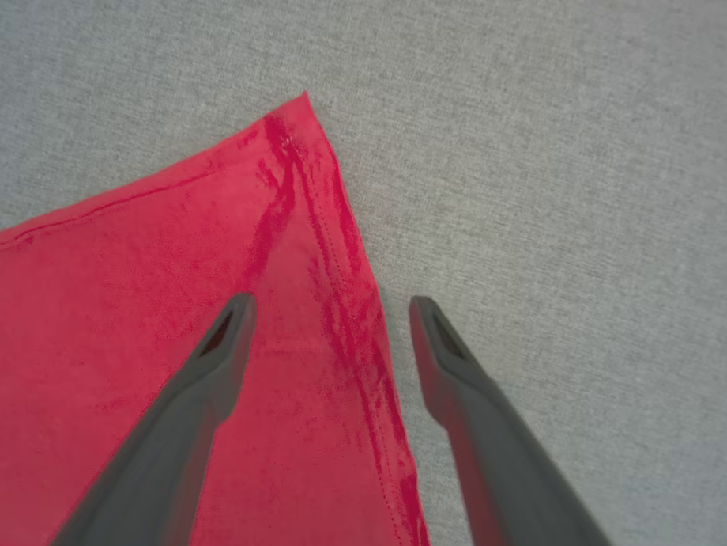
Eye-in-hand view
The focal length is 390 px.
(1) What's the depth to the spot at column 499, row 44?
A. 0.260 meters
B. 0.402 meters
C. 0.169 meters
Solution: C
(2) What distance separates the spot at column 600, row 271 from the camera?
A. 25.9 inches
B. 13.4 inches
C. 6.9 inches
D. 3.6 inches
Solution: C
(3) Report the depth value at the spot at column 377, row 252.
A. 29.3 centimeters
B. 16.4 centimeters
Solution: B
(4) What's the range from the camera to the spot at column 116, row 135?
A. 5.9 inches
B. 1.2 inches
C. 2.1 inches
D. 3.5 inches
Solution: A
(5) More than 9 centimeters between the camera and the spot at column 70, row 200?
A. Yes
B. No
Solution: A
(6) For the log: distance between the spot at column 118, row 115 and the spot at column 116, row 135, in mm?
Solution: 9 millimeters
